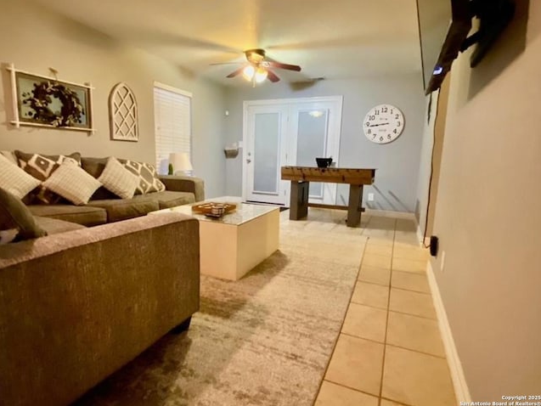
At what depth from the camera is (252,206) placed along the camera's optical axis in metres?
2.86

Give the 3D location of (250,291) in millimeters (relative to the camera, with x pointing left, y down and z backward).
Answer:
(136, 616, -2017)

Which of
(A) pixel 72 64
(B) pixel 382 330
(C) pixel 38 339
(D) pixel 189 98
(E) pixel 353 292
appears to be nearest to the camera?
(C) pixel 38 339

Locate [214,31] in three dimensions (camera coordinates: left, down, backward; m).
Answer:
(0.63, -1.94, -3.29)

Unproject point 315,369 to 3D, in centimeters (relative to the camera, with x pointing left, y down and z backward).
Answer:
(-20, 74, -130)

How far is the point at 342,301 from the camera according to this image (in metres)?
1.91

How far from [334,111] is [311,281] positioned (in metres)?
3.80

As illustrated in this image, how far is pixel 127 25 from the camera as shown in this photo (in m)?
3.22

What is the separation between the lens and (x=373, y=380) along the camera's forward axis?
1.25m

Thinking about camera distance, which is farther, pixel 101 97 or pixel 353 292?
pixel 101 97

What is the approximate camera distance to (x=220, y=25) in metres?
3.14

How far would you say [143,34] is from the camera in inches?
135

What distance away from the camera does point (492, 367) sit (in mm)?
905

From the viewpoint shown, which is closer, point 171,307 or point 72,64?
point 171,307

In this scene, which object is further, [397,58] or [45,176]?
[397,58]

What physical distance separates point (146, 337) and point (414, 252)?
8.66 ft

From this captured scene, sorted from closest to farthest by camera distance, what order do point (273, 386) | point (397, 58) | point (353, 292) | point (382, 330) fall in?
point (273, 386) → point (382, 330) → point (353, 292) → point (397, 58)

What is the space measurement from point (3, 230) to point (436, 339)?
6.26 ft

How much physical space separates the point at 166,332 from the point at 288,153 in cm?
465

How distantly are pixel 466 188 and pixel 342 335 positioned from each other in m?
0.97

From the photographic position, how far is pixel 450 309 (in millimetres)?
1492

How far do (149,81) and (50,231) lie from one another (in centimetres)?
308

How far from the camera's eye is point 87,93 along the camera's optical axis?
3317mm
